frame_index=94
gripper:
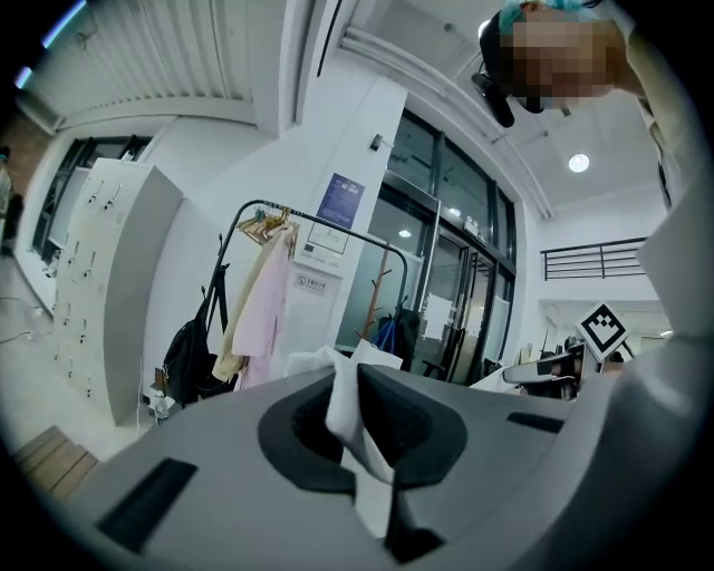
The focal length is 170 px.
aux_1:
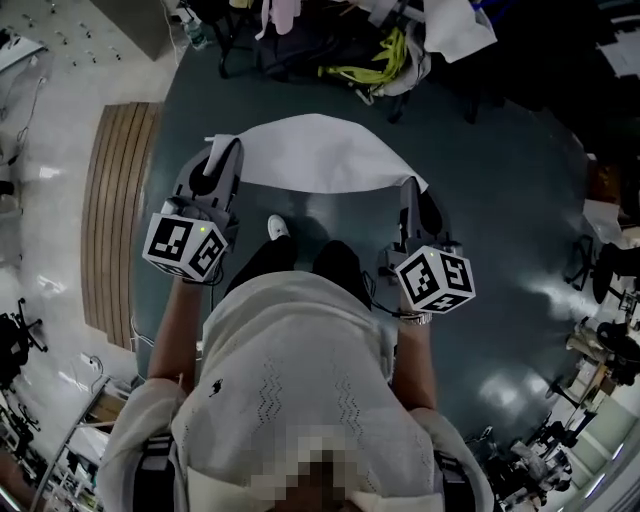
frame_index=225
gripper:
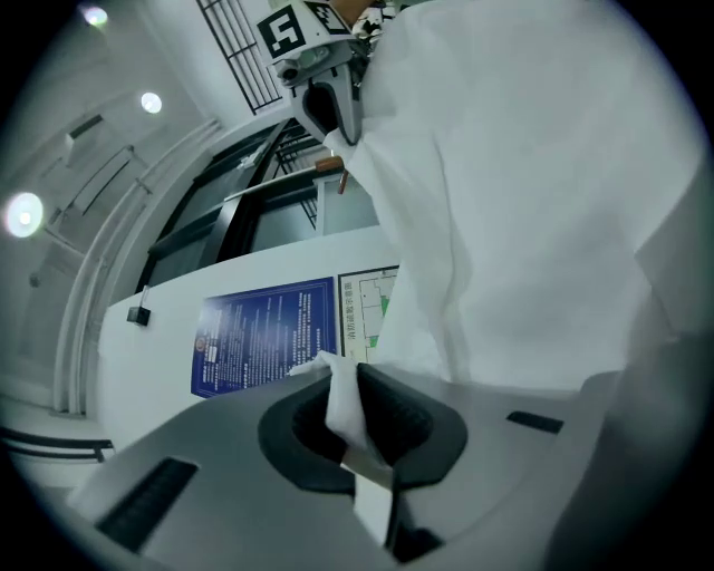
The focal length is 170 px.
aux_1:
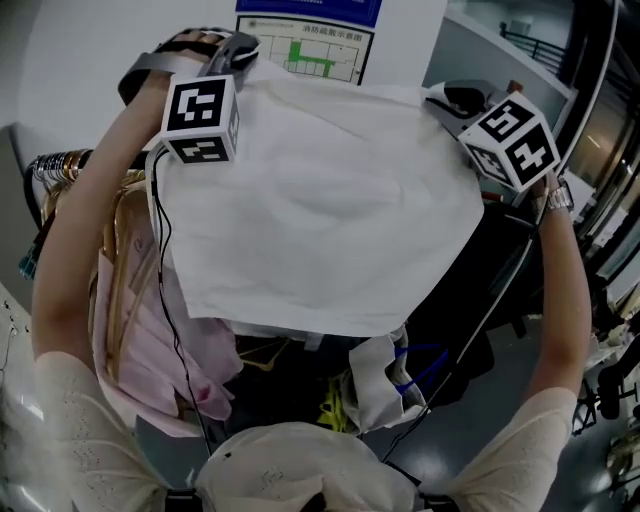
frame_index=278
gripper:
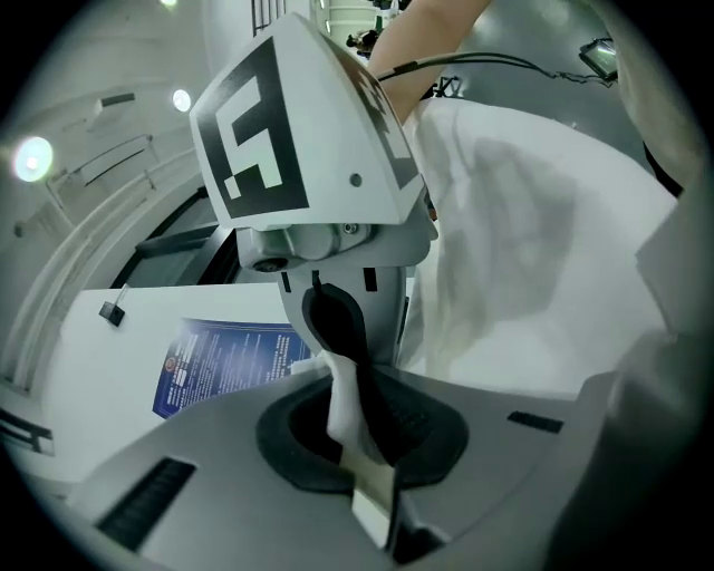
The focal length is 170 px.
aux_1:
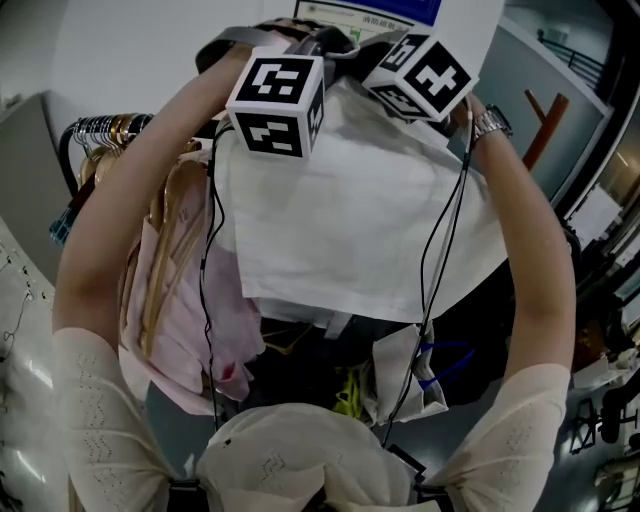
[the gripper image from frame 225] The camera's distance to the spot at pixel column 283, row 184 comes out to 1.17 m.
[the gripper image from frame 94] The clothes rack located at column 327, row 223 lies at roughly 0.90 m from the camera.
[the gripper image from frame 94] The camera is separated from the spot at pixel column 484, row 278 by 2.49 m.
